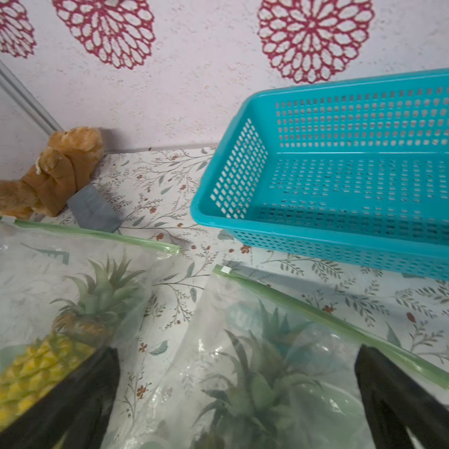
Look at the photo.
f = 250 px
[request] What's the spacing between the jaw tips and the green zip strip located at [439, 378] (cm)? Format: JSON
[reply] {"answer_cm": 18.2}
